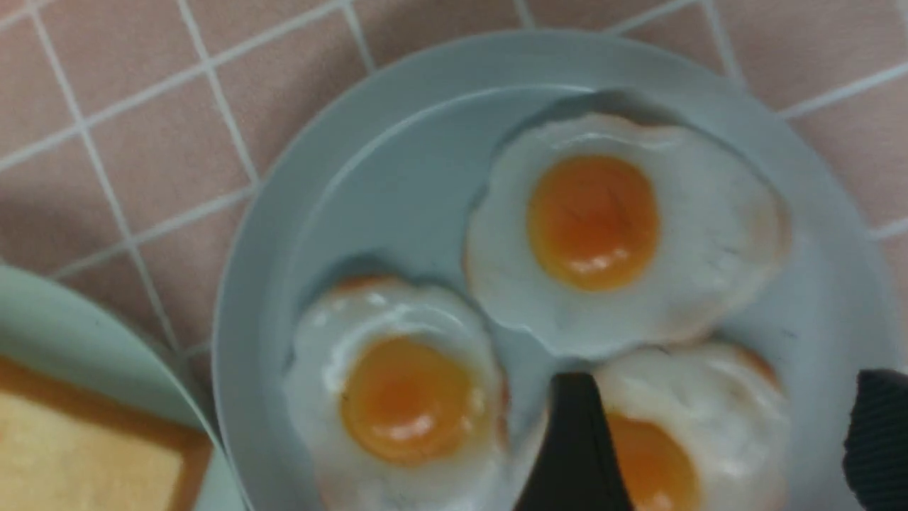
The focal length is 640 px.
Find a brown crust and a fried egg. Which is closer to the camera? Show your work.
Brown crust: at (71, 399), depth ~ 20.6 cm
Fried egg: at (628, 233), depth ~ 17.8 cm
Comparison: 17.8 < 20.6
Answer: fried egg
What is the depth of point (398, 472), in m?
0.198
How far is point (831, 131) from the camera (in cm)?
17.8
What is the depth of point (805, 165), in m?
0.167
